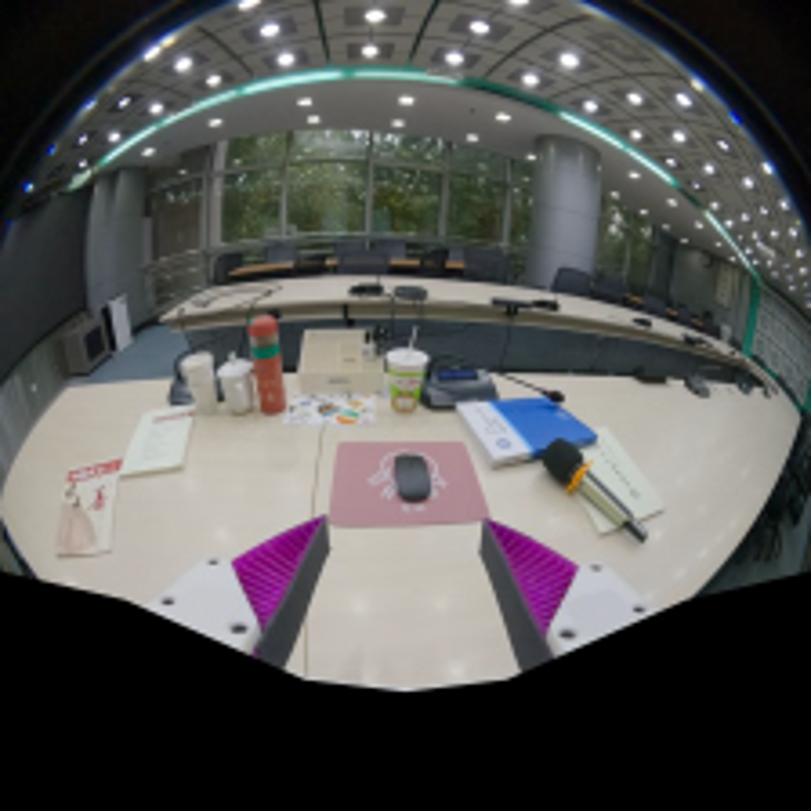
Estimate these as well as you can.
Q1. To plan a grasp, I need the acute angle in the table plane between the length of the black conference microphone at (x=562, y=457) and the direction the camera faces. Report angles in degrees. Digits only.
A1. 38

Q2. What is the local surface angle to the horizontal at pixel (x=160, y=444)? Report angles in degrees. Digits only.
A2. 0

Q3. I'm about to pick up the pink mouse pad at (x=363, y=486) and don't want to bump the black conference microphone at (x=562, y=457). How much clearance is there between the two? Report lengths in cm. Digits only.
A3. 12

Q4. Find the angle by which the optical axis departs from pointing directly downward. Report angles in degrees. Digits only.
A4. 59

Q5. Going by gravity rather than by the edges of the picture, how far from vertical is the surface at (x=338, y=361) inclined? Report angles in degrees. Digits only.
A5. 62

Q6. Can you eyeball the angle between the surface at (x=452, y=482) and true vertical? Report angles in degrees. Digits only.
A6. 89

